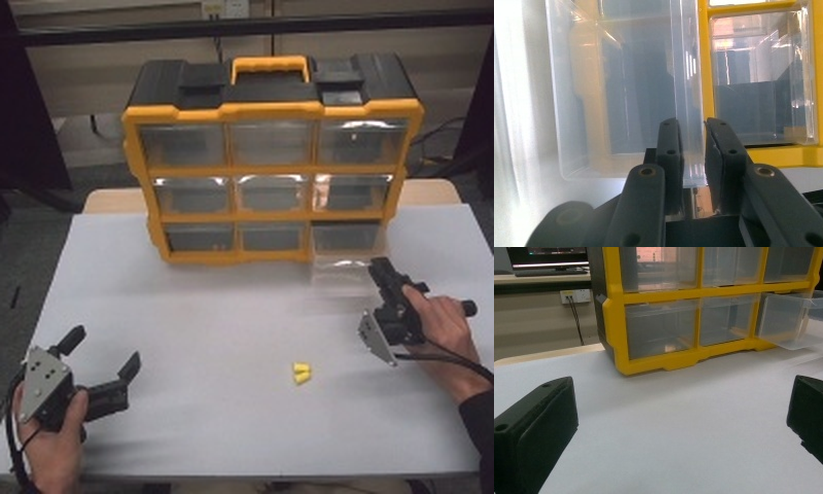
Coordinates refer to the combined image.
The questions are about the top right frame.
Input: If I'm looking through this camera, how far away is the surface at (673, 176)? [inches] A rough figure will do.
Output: About 3 inches.
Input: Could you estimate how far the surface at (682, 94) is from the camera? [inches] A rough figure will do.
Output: About 3 inches.
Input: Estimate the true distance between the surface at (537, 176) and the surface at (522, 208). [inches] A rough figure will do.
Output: About 1 inch.
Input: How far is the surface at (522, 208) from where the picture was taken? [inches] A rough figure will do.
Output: About 4 inches.
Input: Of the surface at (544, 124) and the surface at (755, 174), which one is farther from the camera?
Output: The surface at (544, 124).
